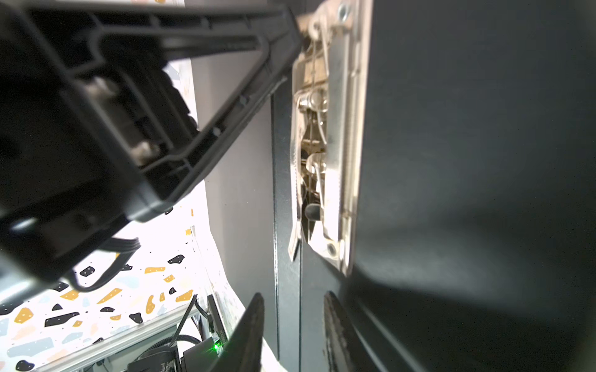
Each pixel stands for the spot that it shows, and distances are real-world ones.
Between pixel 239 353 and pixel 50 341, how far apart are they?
790 millimetres

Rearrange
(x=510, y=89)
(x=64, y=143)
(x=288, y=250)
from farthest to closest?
(x=288, y=250)
(x=64, y=143)
(x=510, y=89)

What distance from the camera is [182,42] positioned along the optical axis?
6.9cm

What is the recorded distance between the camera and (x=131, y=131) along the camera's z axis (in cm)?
6.8

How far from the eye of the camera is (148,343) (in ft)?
2.02

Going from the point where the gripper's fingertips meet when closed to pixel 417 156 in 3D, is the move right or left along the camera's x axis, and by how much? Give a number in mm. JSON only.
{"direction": "right", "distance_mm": 33}

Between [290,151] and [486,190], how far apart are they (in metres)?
0.08

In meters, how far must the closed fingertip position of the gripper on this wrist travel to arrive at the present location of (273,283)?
0.06

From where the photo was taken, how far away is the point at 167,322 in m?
0.64

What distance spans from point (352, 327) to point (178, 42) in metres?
0.11

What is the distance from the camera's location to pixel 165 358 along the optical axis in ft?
1.06

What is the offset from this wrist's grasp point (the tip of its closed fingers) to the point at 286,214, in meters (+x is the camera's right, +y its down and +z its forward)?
(-0.004, -0.033, 0.028)

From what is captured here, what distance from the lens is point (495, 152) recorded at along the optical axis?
4.2 centimetres

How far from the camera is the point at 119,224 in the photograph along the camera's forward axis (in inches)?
2.92

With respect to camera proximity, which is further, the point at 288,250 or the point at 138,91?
the point at 288,250

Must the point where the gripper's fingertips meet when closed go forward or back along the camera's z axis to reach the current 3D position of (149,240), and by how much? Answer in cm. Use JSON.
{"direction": "forward", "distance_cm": 44.8}

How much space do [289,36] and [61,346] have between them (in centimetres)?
85.1

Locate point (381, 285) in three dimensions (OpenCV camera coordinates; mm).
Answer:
(32, 35, 76)

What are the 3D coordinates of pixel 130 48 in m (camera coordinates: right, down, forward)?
(-0.053, -0.041, 0.067)

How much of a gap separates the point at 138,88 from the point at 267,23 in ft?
0.16

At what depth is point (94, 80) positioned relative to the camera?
61mm

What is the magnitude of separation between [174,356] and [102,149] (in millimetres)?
405

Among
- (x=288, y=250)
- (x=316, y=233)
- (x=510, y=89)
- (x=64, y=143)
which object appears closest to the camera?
(x=510, y=89)

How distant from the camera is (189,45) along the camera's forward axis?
72mm

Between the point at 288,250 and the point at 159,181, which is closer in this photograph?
the point at 159,181

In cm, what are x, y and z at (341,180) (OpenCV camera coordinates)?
(1.8, -0.1, 8.1)
